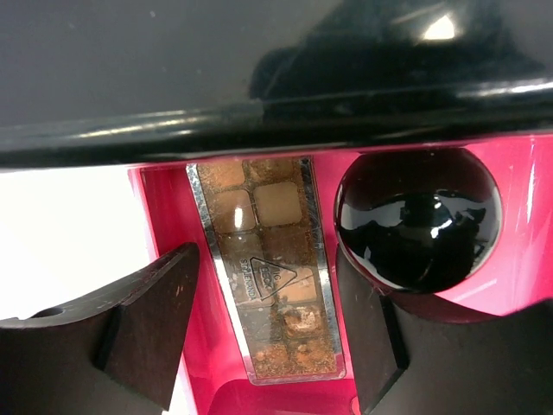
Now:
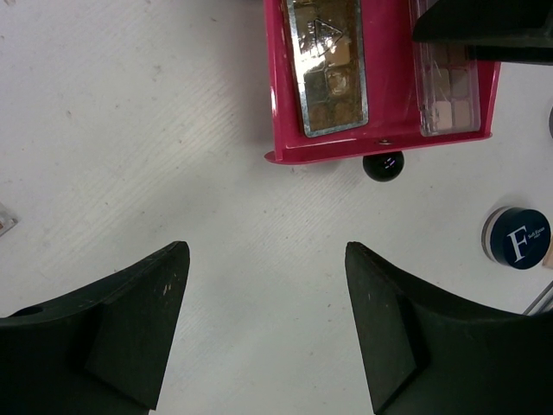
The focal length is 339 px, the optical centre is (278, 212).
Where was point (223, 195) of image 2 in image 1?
hidden
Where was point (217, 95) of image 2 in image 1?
hidden
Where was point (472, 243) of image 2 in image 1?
out of view
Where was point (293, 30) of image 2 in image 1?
[219, 273]
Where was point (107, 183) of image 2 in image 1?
hidden
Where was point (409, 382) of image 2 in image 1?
on the gripper
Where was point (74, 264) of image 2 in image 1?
out of view
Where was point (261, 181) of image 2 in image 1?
hidden
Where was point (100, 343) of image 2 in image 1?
on the gripper
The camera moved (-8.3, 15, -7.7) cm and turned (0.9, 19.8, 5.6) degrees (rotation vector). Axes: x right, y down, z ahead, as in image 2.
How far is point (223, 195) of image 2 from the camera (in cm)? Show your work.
In image 1: hidden, so can't triangulate
Estimated depth ~ 28.7 cm
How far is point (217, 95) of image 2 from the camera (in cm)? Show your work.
In image 1: hidden, so can't triangulate
Estimated depth ~ 27.5 cm
